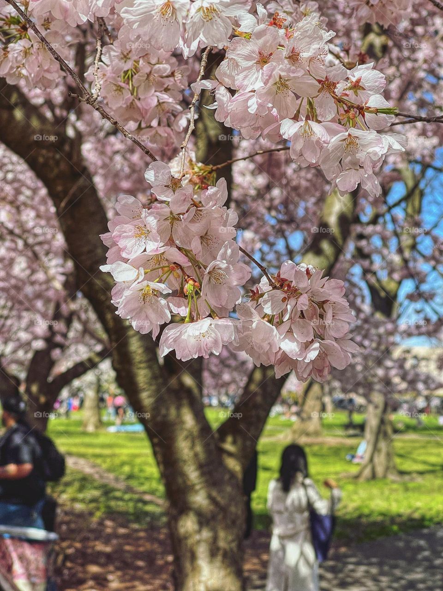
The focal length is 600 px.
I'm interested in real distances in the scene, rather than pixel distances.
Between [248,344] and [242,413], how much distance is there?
274cm

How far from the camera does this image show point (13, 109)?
3.33 m

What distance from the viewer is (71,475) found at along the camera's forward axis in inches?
571

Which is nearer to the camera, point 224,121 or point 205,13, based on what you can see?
point 205,13

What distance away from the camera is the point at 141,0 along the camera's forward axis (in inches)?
46.6

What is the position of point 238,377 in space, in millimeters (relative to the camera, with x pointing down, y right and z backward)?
(1360, 287, -10023)

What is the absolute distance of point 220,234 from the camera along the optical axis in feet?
3.91

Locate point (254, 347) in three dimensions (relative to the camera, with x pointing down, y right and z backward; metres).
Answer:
(0.11, 0.07, -1.24)

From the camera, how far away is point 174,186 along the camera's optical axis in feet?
3.88

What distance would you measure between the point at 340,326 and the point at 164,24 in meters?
0.71

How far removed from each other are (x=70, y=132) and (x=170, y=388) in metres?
6.35

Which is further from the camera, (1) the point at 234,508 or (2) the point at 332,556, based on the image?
(2) the point at 332,556

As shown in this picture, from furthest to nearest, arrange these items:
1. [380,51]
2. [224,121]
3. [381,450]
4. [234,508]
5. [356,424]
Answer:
[356,424] → [381,450] → [380,51] → [234,508] → [224,121]

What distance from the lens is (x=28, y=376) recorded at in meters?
6.70

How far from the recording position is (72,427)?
32.7 metres

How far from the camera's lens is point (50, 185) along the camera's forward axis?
3.43m

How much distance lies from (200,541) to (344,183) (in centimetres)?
287

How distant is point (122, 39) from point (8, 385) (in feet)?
17.1

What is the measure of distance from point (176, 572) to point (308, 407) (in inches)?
650

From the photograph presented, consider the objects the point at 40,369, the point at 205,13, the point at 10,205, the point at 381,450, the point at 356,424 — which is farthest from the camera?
the point at 356,424

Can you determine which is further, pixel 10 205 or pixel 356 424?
pixel 356 424

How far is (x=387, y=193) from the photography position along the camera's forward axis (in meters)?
12.0

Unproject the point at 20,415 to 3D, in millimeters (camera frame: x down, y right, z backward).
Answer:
(1014, -1691, -5094)
